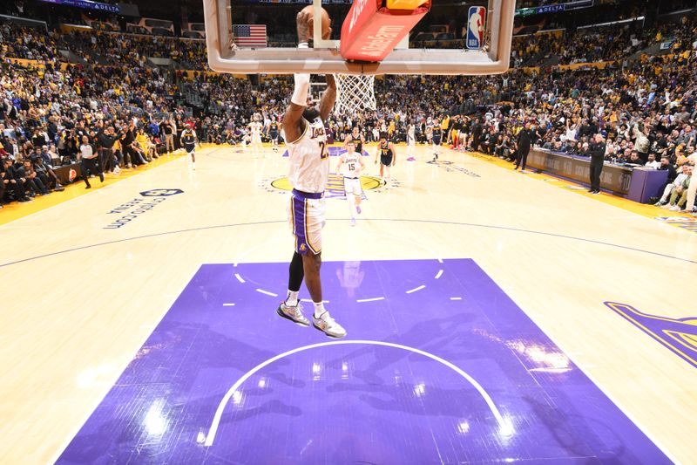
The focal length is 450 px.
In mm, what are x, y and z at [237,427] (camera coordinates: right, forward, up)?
(-936, 3750, -1637)

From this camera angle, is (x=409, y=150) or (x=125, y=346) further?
(x=409, y=150)

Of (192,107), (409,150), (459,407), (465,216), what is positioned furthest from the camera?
(192,107)

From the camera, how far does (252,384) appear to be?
4289 mm

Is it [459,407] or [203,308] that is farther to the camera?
[203,308]

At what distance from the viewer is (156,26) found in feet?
121

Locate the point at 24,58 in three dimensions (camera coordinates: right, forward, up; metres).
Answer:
(-16.34, 22.47, 8.80)

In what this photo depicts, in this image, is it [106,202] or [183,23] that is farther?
[183,23]

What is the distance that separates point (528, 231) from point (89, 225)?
9387 mm

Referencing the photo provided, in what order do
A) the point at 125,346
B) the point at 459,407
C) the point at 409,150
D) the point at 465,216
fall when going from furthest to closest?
the point at 409,150 → the point at 465,216 → the point at 125,346 → the point at 459,407

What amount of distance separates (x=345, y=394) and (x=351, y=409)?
0.68ft

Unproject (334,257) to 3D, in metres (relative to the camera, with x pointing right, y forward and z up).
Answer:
(-0.25, 7.68, -0.44)

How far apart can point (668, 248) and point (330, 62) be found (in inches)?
312

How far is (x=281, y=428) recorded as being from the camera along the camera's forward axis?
3.73 meters

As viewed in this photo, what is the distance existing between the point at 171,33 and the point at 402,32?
3907 centimetres

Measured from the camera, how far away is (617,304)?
19.8ft

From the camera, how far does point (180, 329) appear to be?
529 cm

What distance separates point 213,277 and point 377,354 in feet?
10.5

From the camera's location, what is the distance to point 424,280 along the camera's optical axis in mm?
6738

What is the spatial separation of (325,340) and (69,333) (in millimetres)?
3042

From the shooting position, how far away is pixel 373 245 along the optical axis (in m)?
8.38

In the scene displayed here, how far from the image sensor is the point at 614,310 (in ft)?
19.2

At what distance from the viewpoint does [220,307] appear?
585 centimetres
